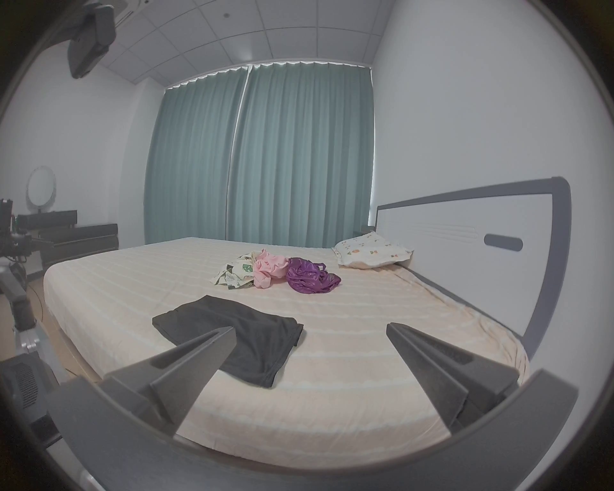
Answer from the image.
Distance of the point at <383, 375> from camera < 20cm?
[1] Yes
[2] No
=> 2
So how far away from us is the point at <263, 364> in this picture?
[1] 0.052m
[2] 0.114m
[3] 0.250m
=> 3
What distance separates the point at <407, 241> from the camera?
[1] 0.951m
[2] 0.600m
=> 1
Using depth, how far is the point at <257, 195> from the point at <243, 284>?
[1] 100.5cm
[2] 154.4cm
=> 2
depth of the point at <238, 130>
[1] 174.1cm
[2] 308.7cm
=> 1
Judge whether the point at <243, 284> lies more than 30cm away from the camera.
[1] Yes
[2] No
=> 1
